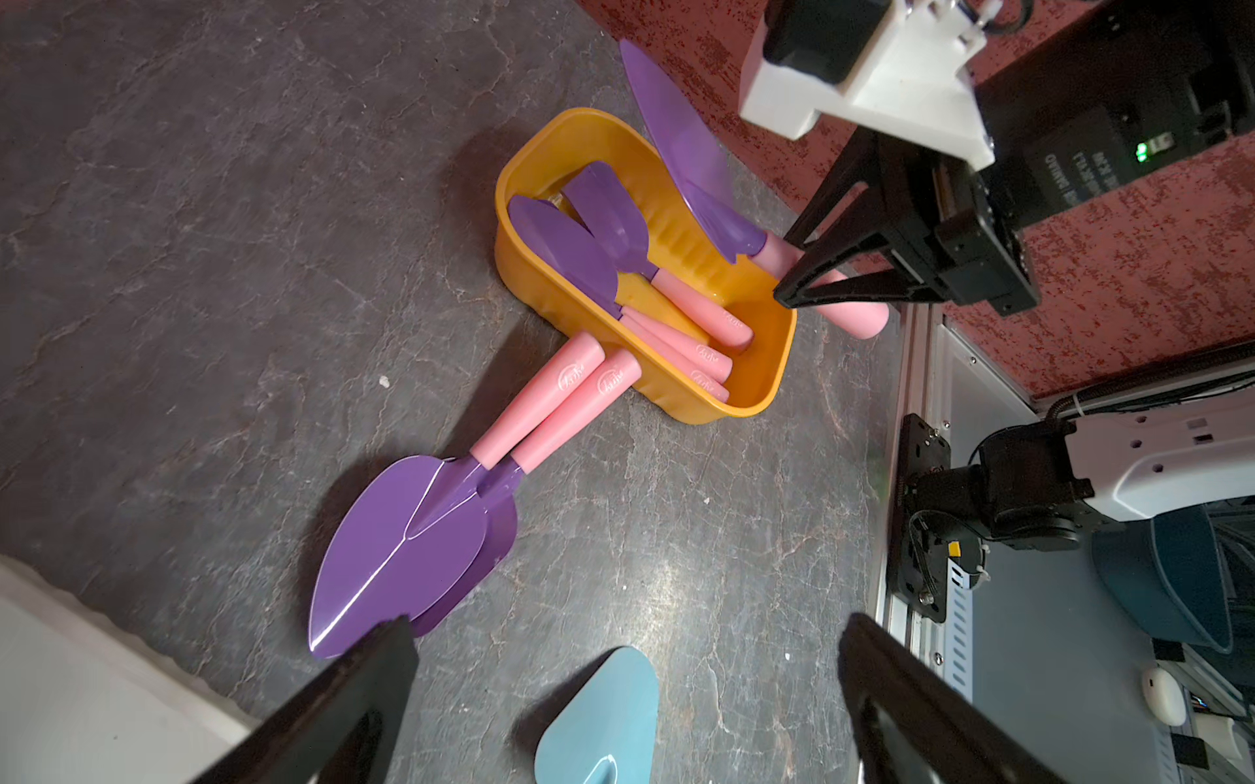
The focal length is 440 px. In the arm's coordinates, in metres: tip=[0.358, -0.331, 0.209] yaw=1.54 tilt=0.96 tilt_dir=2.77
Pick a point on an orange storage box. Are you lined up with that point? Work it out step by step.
Orange storage box: at (543, 286)
Where the gripper would land if lowered straight down: (478, 611)
Error right in the picture ~ 0.011 m
Error up in the picture ~ 0.183 m
Picture right, in the arm's axes = (cos(yaw), sin(yaw)) = (cos(1.54), sin(1.54)) = (0.031, 1.000)
Picture up, in the arm's axes = (-sin(yaw), cos(yaw)) = (-1.000, 0.031)
Move = error right * picture right + error up * picture up = 0.011 * (0.031, 1.000) + 0.183 * (-1.000, 0.031) = (-0.183, 0.017) m
Target = tip + move = (0.358, -0.331) + (-0.183, 0.017) = (0.175, -0.314) m
Distance to move = sqrt((-0.183)**2 + 0.017**2) = 0.184 m
Lined up (within 0.02 m)? 0.184 >= 0.02, so no
